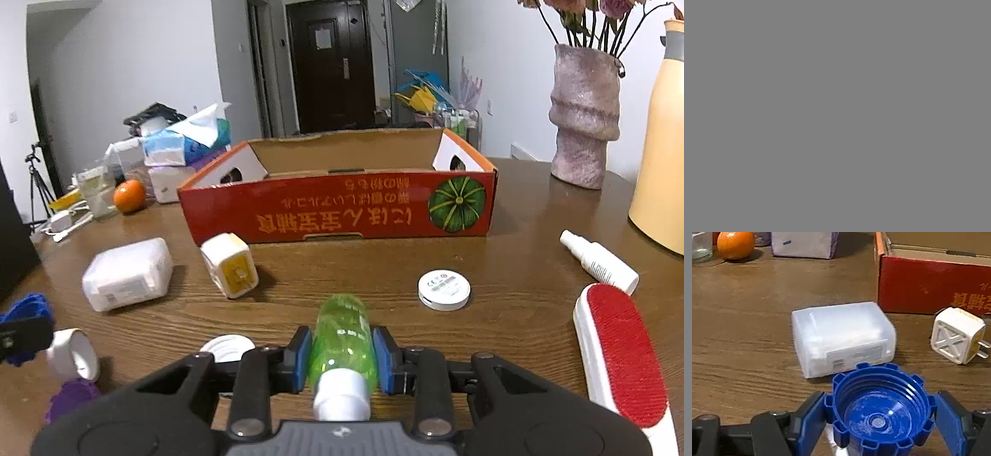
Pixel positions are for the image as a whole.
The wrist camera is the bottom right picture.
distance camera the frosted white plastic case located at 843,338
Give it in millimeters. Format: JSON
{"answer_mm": 268}
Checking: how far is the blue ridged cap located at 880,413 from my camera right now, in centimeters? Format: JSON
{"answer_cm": 15.3}
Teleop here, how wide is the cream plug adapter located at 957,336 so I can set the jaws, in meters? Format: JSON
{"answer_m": 0.049}
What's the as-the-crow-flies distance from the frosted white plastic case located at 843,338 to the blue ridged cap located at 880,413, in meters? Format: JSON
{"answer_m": 0.123}
